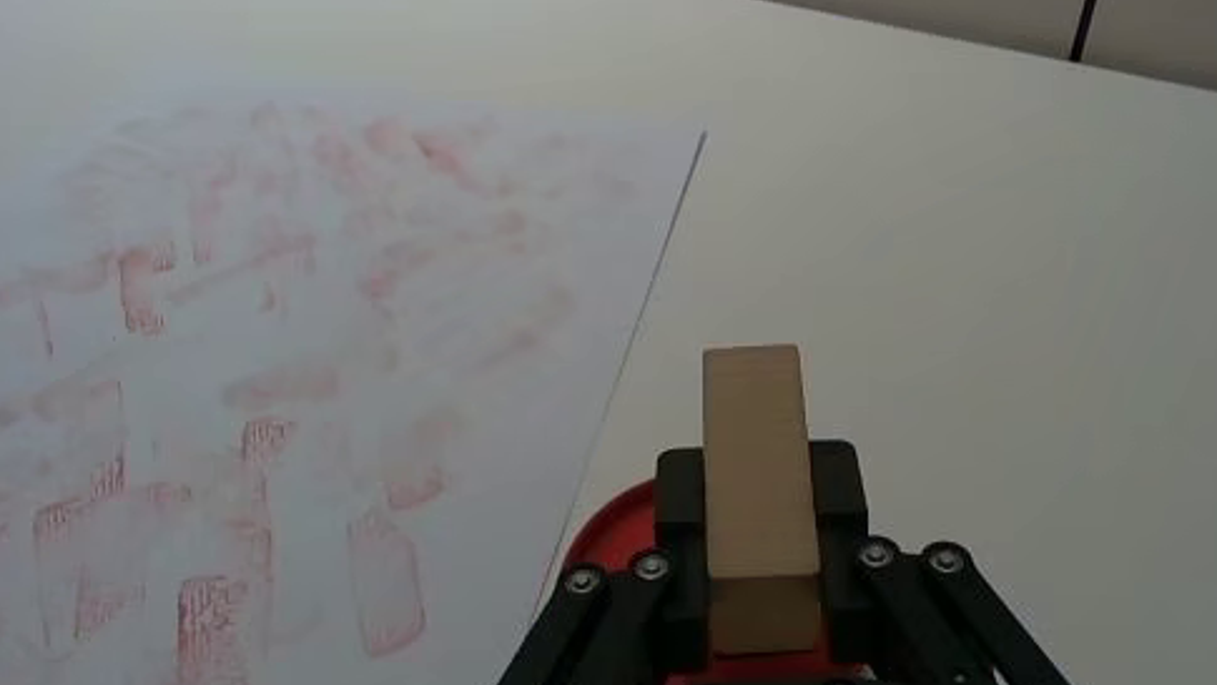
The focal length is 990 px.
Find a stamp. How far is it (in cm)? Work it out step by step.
Pixel: (759, 483)
Edge pixels: (752, 348), (768, 654)
Span in the image = √((768 − 752)² + (654 − 348)²) = 306 px
True span ≈ 4.9 cm
Distance = focal length × true span ÷ span in the image = 990 × 4.9 ÷ 306 = 15.9 cm
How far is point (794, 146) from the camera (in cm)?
35.4
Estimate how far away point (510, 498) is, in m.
0.233
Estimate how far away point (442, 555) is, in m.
0.220
